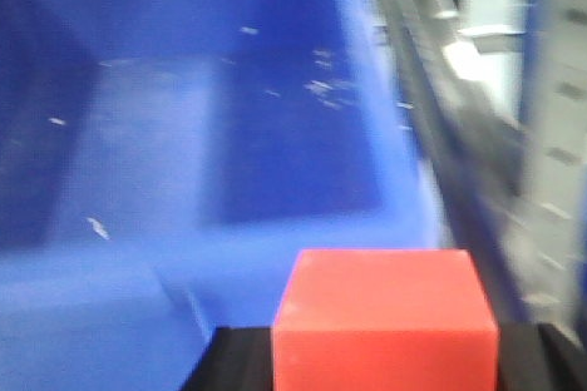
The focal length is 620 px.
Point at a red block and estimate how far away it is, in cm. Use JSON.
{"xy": [384, 336], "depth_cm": 8.9}
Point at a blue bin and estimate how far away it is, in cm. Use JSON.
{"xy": [191, 123], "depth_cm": 61.2}
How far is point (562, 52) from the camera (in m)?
0.464
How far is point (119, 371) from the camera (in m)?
0.322
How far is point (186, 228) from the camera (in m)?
0.516
